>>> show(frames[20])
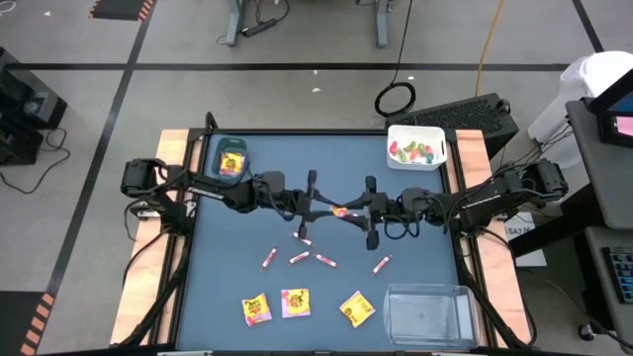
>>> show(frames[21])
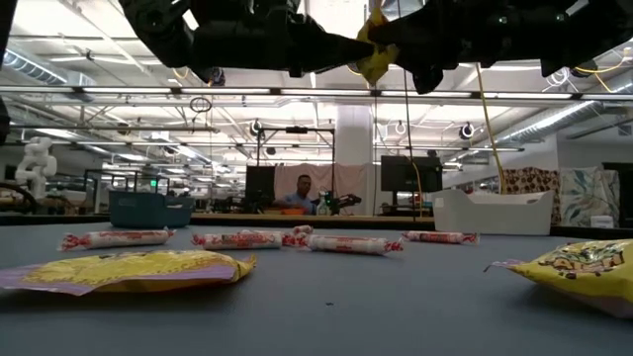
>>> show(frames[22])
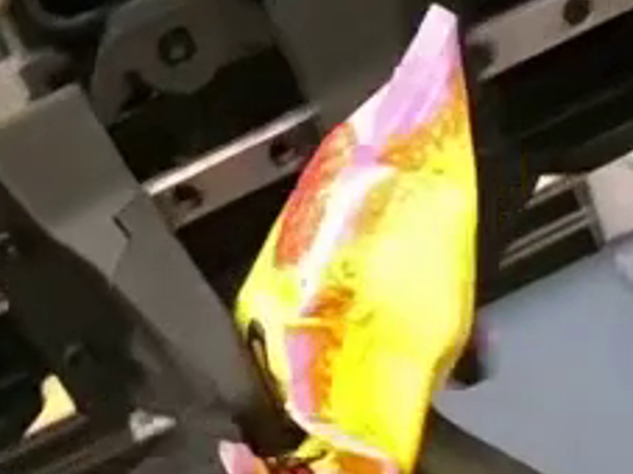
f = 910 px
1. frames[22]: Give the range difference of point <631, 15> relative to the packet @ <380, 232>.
approx. 0.094 m
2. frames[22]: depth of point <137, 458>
approx. 0.520 m
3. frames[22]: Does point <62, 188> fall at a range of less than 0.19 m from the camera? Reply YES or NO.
YES
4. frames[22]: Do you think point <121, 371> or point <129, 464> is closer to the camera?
point <121, 371>
